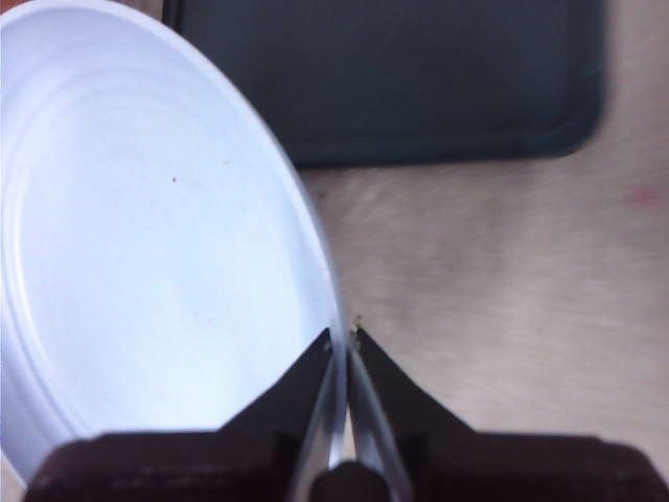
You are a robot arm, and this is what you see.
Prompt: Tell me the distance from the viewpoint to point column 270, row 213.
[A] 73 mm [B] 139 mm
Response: B

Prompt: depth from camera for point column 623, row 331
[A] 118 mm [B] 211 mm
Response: B

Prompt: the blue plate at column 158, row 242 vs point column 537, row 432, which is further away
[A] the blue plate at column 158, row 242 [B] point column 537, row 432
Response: B

